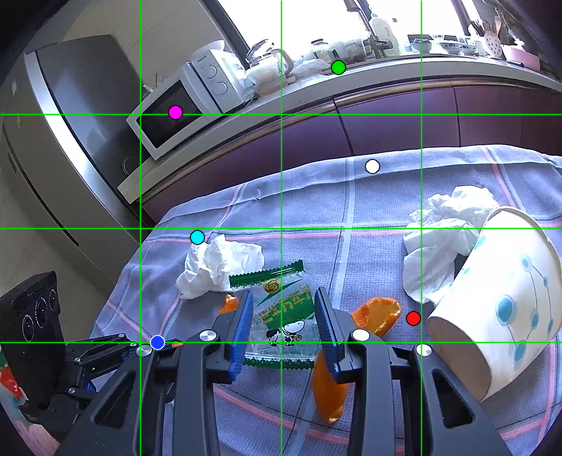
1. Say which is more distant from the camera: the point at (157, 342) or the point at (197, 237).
My answer is the point at (197, 237).
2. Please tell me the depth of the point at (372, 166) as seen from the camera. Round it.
Its depth is about 20 cm.
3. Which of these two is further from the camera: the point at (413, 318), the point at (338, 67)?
It's the point at (338, 67).
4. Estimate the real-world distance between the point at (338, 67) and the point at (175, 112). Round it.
Estimated: 69 cm.
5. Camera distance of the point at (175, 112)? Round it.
About 60 cm.
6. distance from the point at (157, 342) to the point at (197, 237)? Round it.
approx 15 cm
